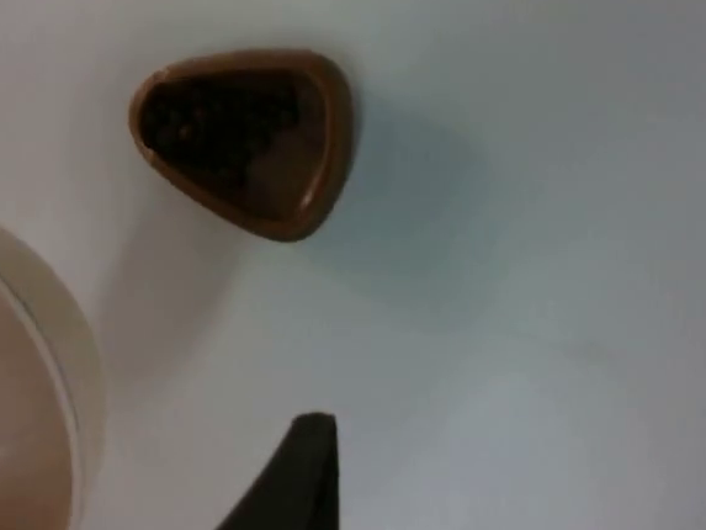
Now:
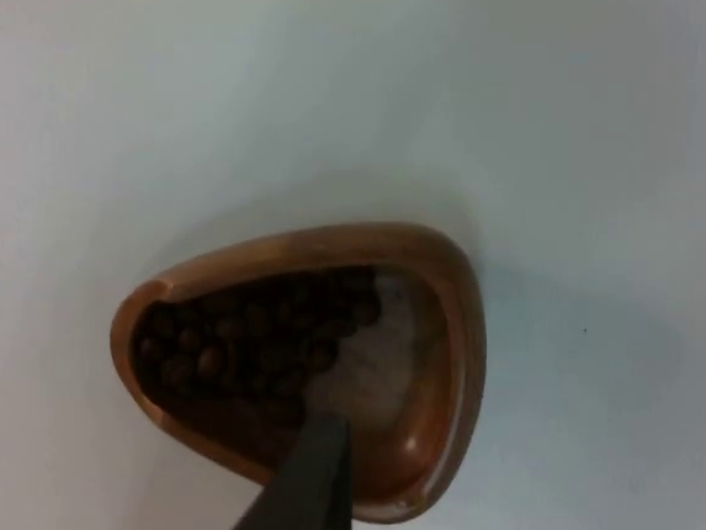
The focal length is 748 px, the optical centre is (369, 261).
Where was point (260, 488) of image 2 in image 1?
[213, 231]
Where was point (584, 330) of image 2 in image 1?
[422, 141]
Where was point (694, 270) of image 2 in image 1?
[492, 107]
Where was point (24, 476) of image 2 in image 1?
[67, 210]
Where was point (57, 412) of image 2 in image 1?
[93, 169]
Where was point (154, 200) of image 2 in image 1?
[168, 36]
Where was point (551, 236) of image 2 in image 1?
[407, 78]
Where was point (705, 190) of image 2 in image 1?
[503, 55]
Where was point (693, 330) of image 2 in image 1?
[489, 146]
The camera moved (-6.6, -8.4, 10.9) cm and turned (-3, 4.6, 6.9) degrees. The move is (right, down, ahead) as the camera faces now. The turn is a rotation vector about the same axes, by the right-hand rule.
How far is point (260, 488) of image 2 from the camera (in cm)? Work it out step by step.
Match in image 1: (213, 231)
Lens distortion: small
Corrected for the turn = (213, 231) rotated by (3, -4.6, -6.9) degrees = (144, 214)
Disparity in y = 214 - 488 = -274 px
Pixels from centre = 214 - 261 = -47 px
Depth = (focal length * move down - pixels from centre * move ahead) / disparity = (748 * (-8.4) - (-47) * 10.9) / (-274) = (-6283.2 - (-512.3)) / (-274) = -5770.9 / (-274) = 21.1 cm
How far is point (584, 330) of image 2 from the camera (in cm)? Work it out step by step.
Match in image 1: (422, 141)
Lens distortion: small
Corrected for the turn = (422, 141) rotated by (3, -4.6, -6.9) degrees = (345, 99)
Disparity in x = 345 - 584 = -239 px
Pixels from centre = 345 - 369 = -24 px
Depth = (focal length * move right - pixels from centre * move ahead) / disparity = (748 * (-6.6) - (-24) * 10.9) / (-239) = (-4936.8 - (-261.6)) / (-239) = -4675.2 / (-239) = 19.6 cm
